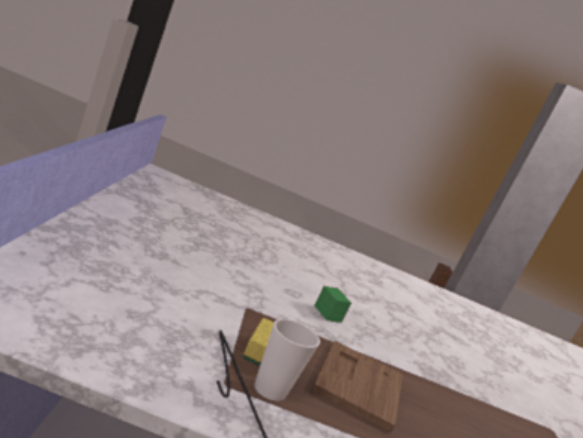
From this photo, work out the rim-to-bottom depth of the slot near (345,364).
around 0.8 cm
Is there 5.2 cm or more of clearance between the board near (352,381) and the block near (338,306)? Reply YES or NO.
YES
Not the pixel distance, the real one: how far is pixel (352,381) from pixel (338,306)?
around 24.1 cm
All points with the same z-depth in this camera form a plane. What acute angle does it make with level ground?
around 75 deg
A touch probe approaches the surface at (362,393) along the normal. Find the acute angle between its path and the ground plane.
around 90 deg
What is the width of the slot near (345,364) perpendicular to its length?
around 3.6 cm
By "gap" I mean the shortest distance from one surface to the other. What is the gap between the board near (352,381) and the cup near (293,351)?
around 5.2 cm
